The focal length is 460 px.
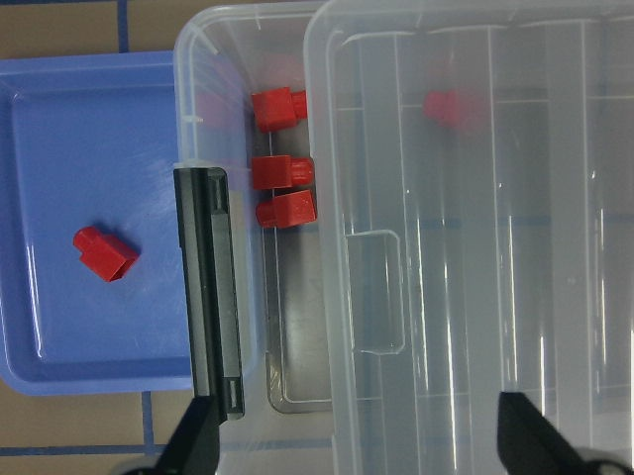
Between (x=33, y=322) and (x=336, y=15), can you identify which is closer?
(x=336, y=15)

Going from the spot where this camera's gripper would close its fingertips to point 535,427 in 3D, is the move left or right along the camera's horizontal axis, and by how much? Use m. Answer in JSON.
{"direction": "right", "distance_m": 0.045}

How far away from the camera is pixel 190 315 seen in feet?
1.002

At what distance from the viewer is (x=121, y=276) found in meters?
0.469

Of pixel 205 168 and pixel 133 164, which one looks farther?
pixel 133 164

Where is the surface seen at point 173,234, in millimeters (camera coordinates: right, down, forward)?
(-150, -6, 473)

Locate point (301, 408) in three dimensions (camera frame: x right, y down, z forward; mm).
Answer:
(-19, 181, 491)

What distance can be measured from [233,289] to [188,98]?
129 mm

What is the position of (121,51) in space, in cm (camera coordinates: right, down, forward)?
(-19.9, -18.8, 46.0)

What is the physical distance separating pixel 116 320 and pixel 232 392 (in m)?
0.227

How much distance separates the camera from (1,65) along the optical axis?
0.432 m

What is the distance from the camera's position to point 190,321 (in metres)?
0.306

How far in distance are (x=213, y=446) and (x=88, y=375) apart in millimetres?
399

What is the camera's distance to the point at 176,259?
0.476 m

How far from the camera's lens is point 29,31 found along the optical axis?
1.505 ft

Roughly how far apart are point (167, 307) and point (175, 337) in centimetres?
3.4

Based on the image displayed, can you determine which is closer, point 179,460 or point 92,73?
point 179,460

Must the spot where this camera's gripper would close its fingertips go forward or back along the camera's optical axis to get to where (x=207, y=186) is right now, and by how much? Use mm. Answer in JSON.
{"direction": "forward", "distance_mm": 139}

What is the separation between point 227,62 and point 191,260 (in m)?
0.158

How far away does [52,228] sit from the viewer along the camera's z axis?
1.554 ft

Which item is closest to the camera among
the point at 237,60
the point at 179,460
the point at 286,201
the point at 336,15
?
the point at 179,460

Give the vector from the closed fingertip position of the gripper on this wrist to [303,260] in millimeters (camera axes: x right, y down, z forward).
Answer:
(-29, -35, 315)

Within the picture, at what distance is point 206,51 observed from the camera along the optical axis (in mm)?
314

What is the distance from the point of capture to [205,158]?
315mm

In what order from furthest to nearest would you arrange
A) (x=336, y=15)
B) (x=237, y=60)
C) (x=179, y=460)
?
(x=237, y=60), (x=336, y=15), (x=179, y=460)

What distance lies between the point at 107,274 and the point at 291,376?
0.213 m

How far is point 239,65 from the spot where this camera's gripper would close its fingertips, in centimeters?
29.8
